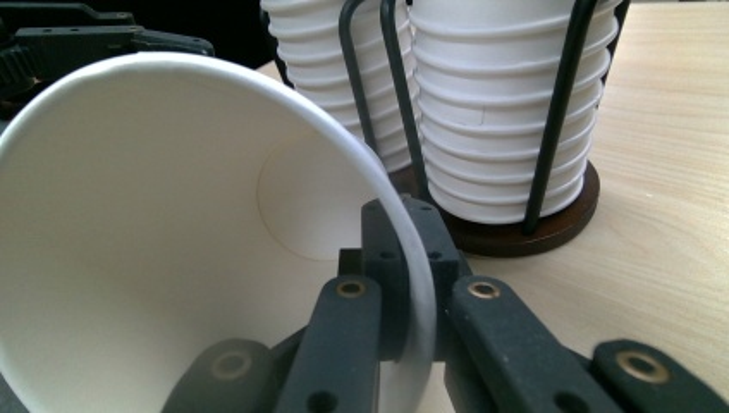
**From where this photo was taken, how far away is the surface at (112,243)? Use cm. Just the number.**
11.0

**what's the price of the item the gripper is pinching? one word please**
unknown

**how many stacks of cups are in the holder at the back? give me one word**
two

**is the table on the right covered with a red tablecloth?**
no, it's a bare light wood surface.

